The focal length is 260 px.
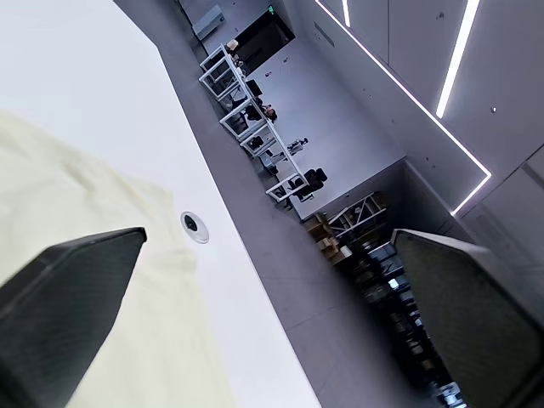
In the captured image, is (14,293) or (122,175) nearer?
(14,293)

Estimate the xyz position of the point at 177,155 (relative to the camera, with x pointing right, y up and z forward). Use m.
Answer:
(-0.182, 0.121, 0.497)

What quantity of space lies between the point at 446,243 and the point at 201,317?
0.959 feet

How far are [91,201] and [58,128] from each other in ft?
0.320

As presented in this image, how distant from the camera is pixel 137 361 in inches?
8.52

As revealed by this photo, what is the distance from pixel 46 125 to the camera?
0.896ft

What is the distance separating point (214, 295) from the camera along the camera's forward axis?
0.350 metres

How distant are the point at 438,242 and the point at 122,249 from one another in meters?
0.095

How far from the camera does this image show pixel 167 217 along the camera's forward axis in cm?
36.1

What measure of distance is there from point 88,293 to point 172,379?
215 millimetres

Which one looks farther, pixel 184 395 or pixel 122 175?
pixel 122 175

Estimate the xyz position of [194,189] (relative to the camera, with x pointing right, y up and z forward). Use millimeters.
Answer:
(-143, 54, 475)

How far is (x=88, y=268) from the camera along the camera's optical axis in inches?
2.58

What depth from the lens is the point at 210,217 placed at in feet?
1.530

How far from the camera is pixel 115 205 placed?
292 mm

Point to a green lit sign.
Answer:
(270, 10)

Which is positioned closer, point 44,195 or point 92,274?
point 92,274

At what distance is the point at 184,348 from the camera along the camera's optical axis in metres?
0.262
